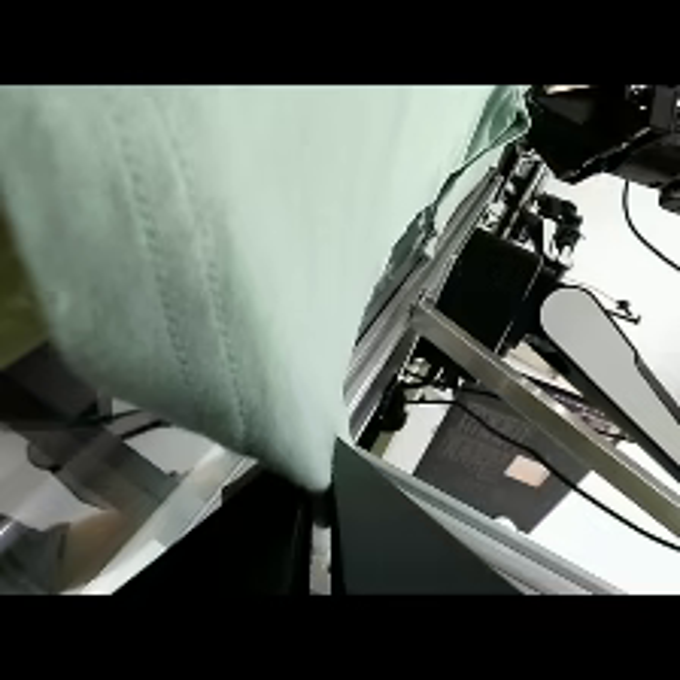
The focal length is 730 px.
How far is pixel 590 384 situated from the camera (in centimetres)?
65.5

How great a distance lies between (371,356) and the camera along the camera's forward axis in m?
0.460

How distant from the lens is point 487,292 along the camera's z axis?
2.172 ft

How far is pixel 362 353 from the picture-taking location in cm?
45.5

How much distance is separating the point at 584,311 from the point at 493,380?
185 millimetres

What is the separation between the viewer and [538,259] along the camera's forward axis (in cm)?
65.4

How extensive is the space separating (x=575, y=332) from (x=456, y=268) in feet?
0.393

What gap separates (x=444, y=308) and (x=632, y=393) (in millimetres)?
182

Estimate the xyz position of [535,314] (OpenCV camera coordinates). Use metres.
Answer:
(0.197, -0.034, 0.658)

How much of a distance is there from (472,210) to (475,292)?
7.4 cm

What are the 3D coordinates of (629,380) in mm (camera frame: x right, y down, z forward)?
(279, 26, 650)

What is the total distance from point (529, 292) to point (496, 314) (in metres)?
0.035

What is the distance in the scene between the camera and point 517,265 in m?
0.652

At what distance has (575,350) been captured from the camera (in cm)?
65.1

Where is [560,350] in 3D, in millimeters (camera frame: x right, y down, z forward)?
(218, -1, 655)

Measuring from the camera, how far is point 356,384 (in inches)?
17.62

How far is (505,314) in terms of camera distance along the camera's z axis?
662 mm
